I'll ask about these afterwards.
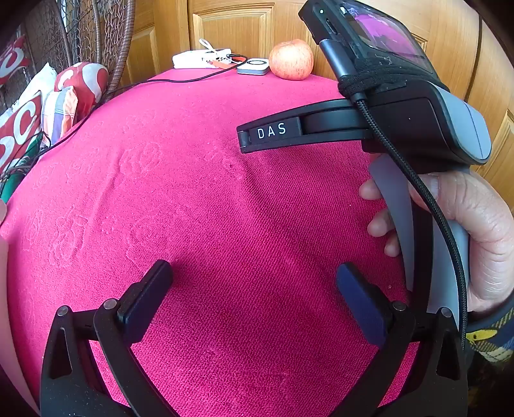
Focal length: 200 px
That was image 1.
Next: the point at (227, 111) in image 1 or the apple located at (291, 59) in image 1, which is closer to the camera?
point at (227, 111) in image 1
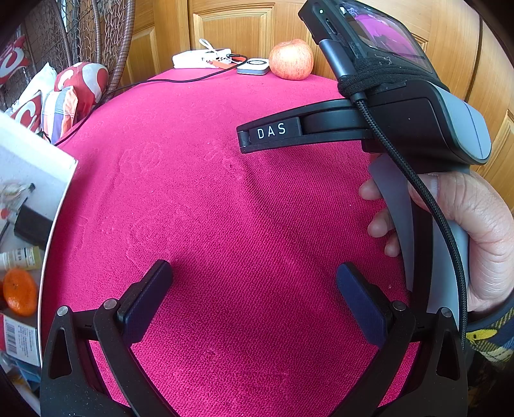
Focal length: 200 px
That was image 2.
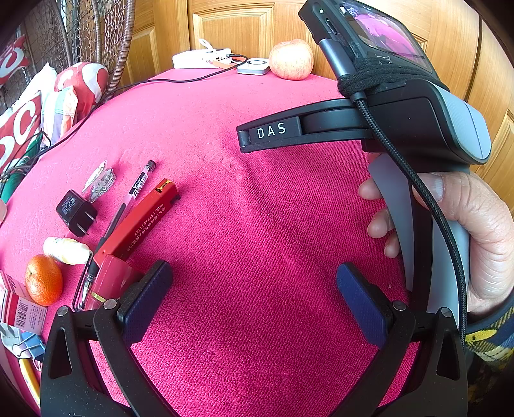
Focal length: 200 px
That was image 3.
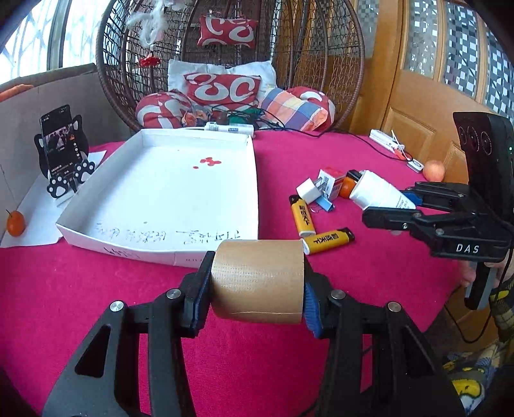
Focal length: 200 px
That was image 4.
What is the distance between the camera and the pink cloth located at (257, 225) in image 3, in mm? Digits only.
131
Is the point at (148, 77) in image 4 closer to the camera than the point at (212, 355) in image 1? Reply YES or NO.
NO.
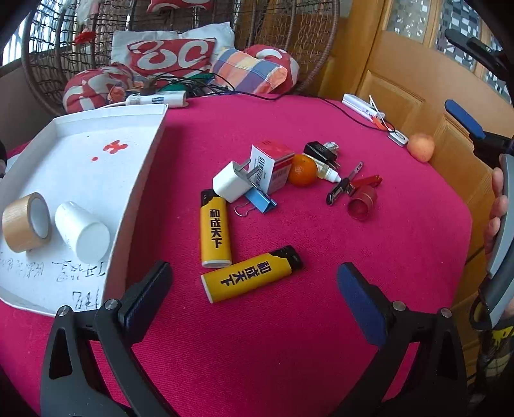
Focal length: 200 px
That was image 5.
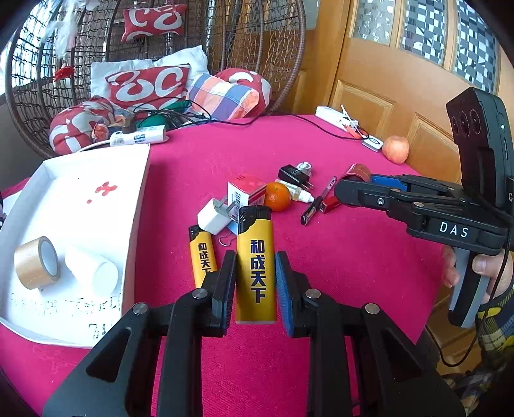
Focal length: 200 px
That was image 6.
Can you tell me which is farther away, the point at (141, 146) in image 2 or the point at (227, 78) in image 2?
point at (227, 78) in image 2
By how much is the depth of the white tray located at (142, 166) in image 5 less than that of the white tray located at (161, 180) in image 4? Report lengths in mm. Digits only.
143
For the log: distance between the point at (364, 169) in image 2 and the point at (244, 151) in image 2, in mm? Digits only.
117
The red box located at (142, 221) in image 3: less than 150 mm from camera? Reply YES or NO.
YES.
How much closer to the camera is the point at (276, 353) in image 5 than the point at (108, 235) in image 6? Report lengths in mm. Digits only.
78
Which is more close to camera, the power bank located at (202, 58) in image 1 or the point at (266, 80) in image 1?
point at (266, 80) in image 1
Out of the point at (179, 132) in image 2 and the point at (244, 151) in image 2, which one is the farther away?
point at (179, 132) in image 2
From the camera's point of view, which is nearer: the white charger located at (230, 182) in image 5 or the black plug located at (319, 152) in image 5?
white charger
